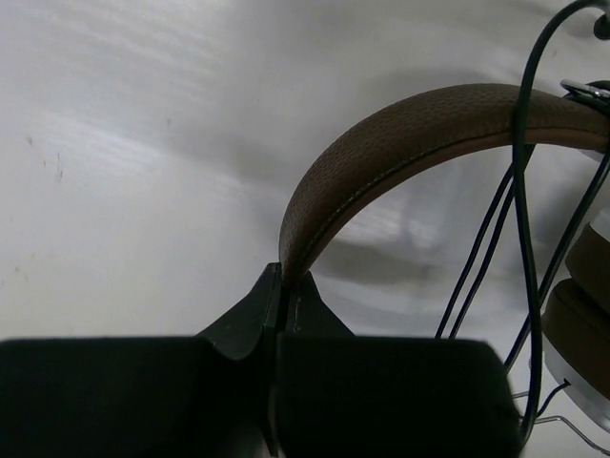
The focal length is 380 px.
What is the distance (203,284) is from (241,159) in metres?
0.076

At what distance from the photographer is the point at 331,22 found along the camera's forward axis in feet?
0.459

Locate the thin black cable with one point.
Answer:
(520,210)

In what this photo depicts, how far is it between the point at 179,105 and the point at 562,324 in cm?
19.1

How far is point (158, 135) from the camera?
158mm

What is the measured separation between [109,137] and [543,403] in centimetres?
34.9

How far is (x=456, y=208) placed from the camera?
0.189m

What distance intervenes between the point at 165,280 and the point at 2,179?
3.32 inches

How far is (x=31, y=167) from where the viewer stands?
0.161m

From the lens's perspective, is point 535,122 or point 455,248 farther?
point 455,248

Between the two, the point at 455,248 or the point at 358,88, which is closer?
the point at 358,88

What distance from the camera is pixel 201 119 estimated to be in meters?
0.156

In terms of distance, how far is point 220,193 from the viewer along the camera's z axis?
174mm

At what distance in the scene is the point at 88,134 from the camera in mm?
155

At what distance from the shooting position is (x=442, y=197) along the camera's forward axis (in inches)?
7.28

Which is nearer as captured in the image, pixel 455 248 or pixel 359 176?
pixel 359 176

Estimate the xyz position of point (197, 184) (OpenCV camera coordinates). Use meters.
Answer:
(-0.049, -0.022, 0.171)

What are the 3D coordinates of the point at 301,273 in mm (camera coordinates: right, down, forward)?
(-1, 12, 115)
